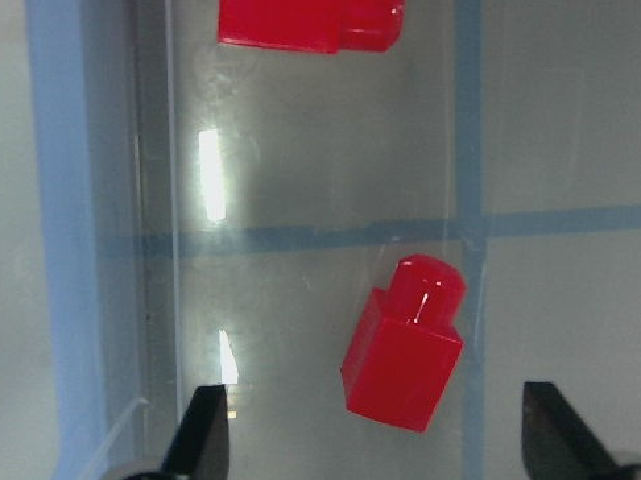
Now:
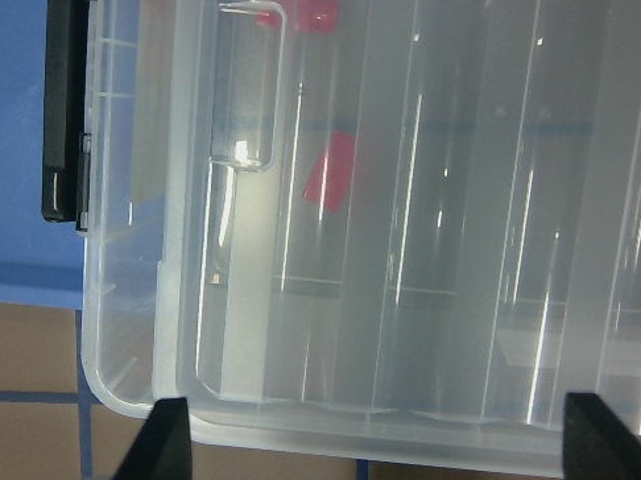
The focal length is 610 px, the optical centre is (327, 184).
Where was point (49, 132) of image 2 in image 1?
out of view
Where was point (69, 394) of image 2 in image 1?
out of view
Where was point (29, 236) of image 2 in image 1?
out of view
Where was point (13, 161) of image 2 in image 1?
out of view
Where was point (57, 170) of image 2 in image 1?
out of view
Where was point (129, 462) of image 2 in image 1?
on the gripper
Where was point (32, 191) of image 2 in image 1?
out of view
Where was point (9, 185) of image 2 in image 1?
out of view
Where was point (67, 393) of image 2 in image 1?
out of view
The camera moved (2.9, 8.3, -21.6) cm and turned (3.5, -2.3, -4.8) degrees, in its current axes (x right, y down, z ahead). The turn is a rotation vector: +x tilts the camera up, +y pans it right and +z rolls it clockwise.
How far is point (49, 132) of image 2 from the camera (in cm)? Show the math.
Same point in image 1: out of view, so can't triangulate
Depth by eye: about 34.4 cm
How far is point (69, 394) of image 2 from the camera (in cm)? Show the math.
Same point in image 1: out of view, so can't triangulate
Depth by eye: about 51.8 cm
